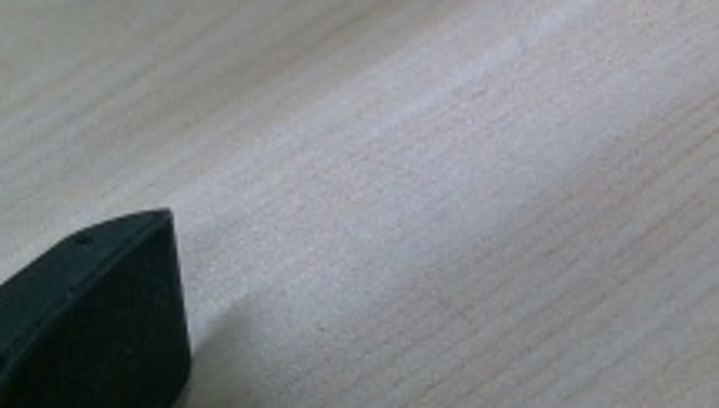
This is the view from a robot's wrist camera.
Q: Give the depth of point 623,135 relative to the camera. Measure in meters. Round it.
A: 0.12 meters
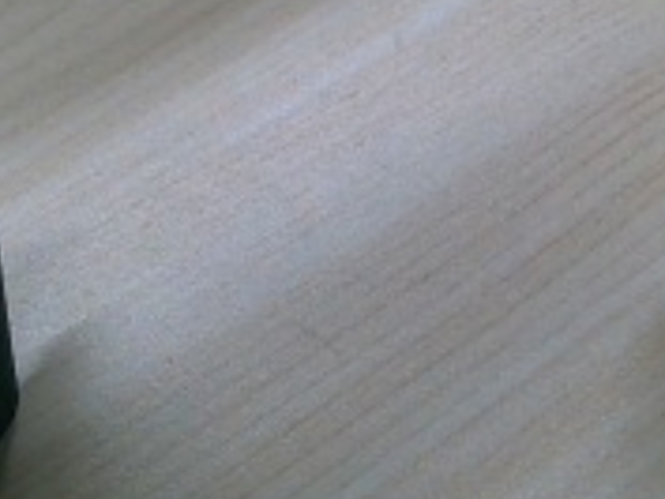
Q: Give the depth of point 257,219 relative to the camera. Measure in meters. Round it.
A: 0.12 meters
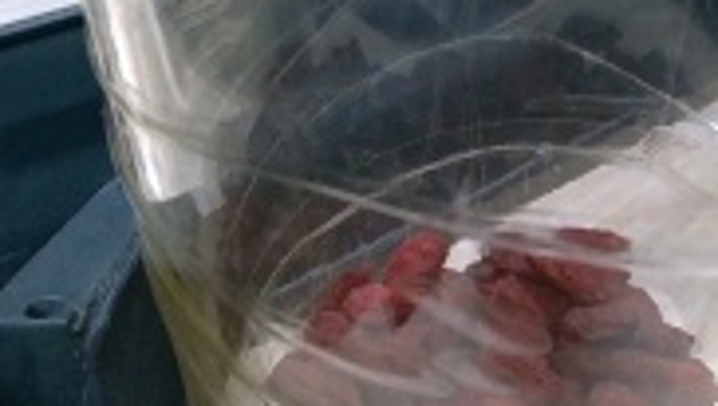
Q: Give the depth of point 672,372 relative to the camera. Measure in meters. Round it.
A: 0.06 meters
